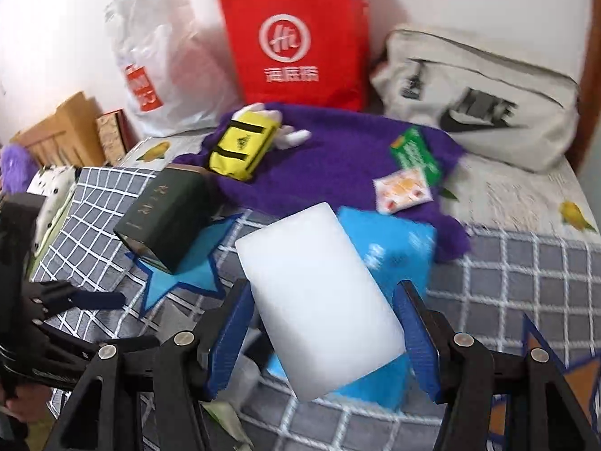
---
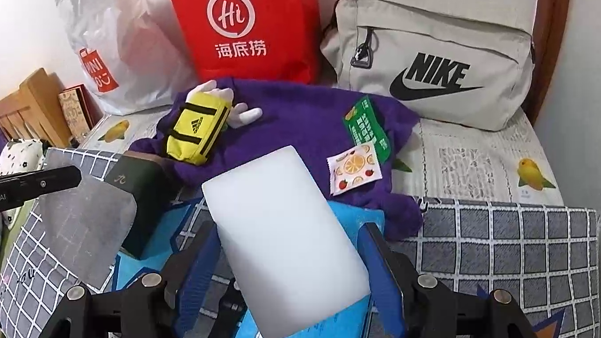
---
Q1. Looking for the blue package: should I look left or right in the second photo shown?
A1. left

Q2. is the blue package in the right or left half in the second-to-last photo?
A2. right

